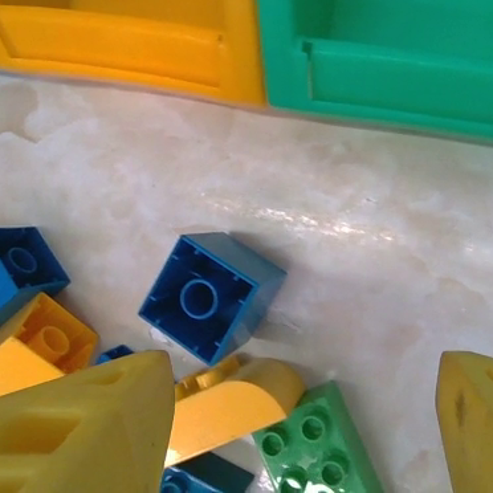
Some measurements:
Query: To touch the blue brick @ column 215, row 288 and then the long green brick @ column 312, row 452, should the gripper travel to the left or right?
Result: right
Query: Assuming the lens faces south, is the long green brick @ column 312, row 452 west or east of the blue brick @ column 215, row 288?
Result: west
